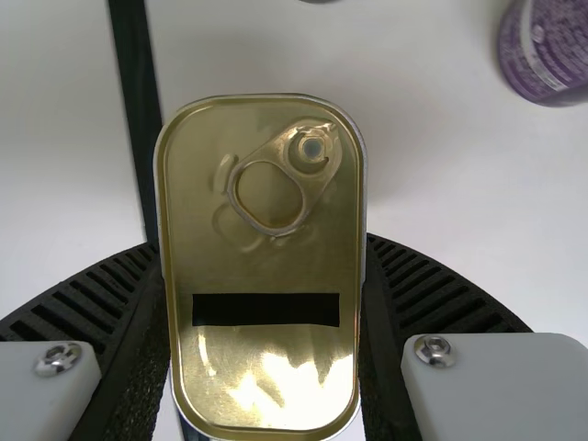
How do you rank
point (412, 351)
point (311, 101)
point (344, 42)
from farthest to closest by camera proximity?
1. point (344, 42)
2. point (311, 101)
3. point (412, 351)

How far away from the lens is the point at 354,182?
0.089 metres

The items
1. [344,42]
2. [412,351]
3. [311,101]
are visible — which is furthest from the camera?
[344,42]

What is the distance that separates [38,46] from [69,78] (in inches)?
0.80

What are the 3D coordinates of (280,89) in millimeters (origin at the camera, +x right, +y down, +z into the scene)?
(-7, -61, 169)

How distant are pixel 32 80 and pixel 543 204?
0.253 m

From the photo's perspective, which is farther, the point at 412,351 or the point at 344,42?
the point at 344,42

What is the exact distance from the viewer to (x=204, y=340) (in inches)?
3.73

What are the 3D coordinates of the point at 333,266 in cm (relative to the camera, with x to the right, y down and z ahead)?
(1.0, 1.2, 9.2)

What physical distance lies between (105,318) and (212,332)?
0.027 metres

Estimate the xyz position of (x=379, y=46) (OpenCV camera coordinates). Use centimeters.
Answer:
(3.9, -8.0, 16.5)

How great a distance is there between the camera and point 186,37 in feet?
0.549

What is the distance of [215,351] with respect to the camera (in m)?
0.095

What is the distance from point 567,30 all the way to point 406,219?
3.59 inches

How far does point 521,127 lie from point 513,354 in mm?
142

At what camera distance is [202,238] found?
92mm

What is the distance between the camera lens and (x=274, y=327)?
3.68 inches

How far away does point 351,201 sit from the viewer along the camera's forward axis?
0.090 meters

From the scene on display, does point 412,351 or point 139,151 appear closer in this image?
point 412,351

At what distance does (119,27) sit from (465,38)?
0.526 feet

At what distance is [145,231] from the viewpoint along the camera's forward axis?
0.592 ft

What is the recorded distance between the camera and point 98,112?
174 mm

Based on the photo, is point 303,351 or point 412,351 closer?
point 412,351
